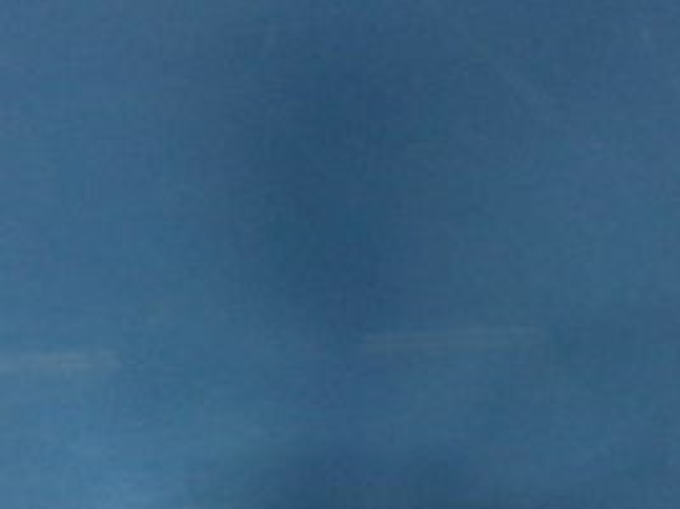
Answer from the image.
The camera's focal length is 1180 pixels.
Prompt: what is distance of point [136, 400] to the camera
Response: around 13.2 cm

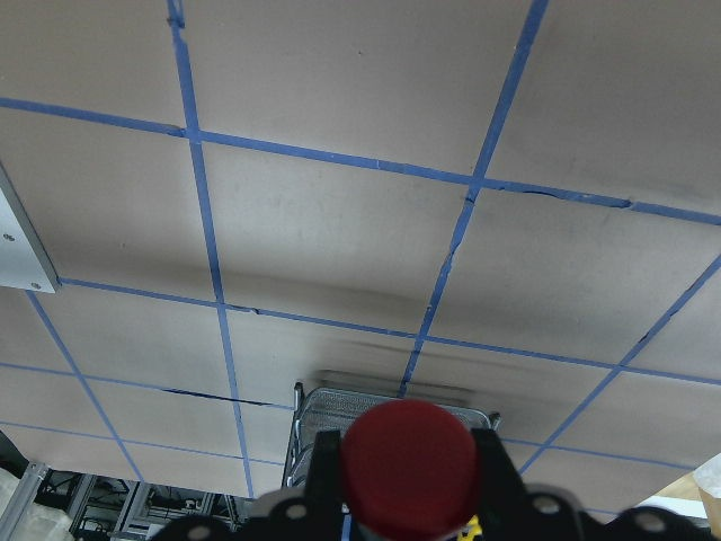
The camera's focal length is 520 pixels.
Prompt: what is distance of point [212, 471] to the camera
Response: around 101.8 cm

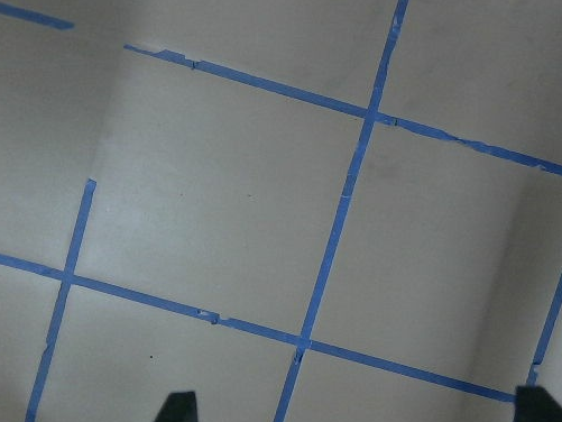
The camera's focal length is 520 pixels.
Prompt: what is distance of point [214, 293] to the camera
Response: around 52.8 cm

